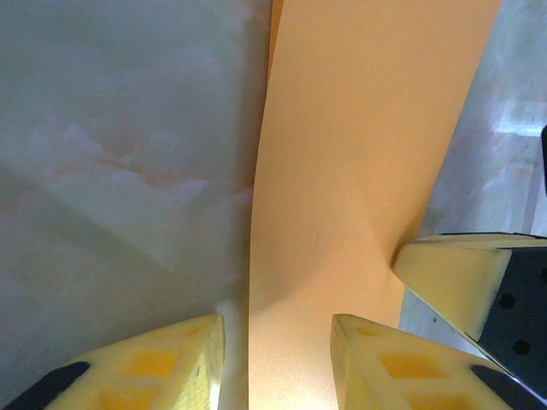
[INFO] the spot at pixel (329, 73) camera range: 0.095 metres
[INFO] the spot at pixel (327, 237) → the spot at pixel (151, 224) length: 0.062 metres
[INFO] distant one of the spot at pixel (177, 132), the spot at pixel (354, 310): the spot at pixel (354, 310)
[INFO] far object the spot at pixel (345, 193) vs the spot at pixel (206, 231): the spot at pixel (345, 193)
